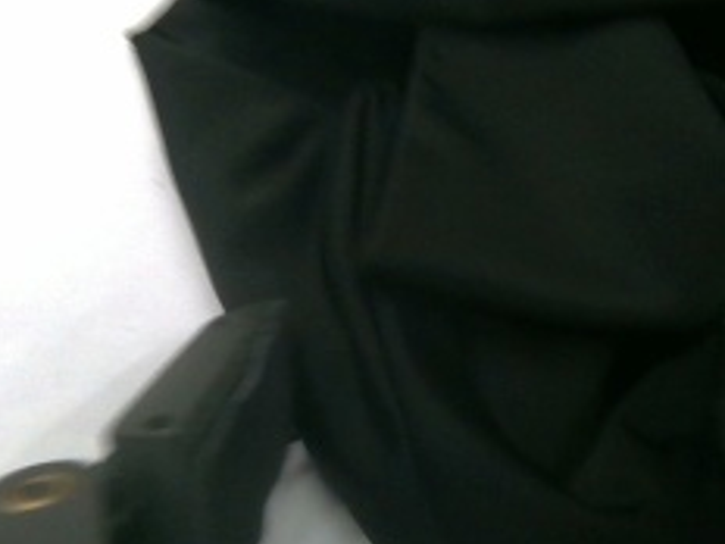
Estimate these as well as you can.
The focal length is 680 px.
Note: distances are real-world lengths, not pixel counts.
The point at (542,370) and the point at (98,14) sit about 12.6 cm from each other.
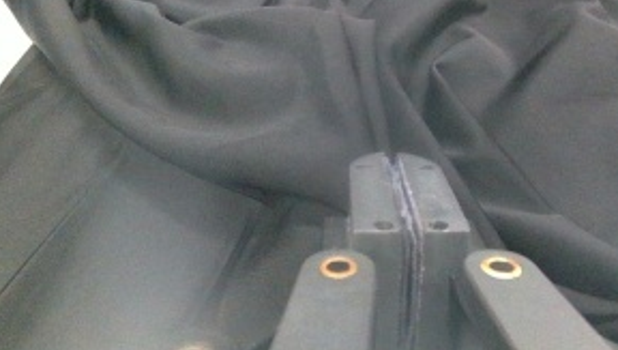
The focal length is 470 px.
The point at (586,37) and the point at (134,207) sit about 19.4 cm from each other.
